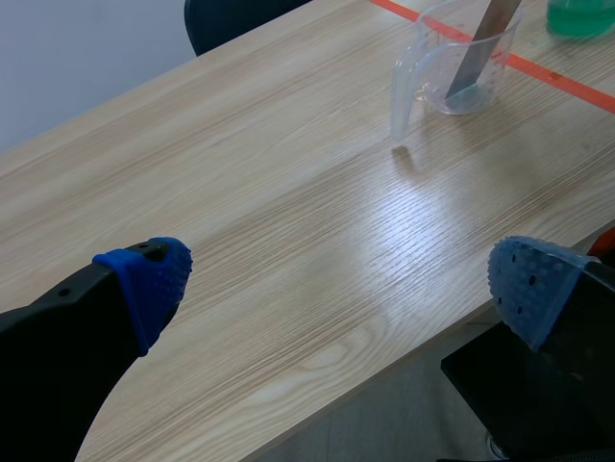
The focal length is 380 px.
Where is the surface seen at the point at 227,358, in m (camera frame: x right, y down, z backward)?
(-0.065, 0.094, -0.297)

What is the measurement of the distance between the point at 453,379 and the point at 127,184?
0.47 metres

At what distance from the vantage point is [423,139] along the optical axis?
15.35 inches

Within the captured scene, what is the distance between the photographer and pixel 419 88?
1.406 ft

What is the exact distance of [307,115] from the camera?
46.1cm

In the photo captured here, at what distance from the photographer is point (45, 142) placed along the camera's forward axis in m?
0.57

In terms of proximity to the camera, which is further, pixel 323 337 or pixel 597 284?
pixel 323 337

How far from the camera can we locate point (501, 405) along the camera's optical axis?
43.6 cm

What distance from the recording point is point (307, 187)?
1.275ft

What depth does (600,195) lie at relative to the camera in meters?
0.30

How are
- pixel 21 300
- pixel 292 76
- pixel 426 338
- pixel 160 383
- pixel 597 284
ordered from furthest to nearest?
pixel 292 76
pixel 21 300
pixel 160 383
pixel 426 338
pixel 597 284

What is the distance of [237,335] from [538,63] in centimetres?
43.1

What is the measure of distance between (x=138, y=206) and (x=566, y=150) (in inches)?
17.38

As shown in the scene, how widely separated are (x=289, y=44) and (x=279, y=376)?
1.634ft

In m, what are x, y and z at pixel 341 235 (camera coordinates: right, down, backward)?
(0.028, -0.003, -0.342)

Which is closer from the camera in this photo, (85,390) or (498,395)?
(85,390)

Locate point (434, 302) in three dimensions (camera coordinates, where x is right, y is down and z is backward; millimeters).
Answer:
(94, 49, -285)

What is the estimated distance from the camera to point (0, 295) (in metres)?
0.40

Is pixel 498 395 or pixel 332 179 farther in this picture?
pixel 498 395

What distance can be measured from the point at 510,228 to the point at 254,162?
27.1 centimetres

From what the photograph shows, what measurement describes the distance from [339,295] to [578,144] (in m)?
0.26

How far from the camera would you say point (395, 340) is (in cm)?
27.5

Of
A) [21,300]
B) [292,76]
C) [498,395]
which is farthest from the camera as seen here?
[292,76]
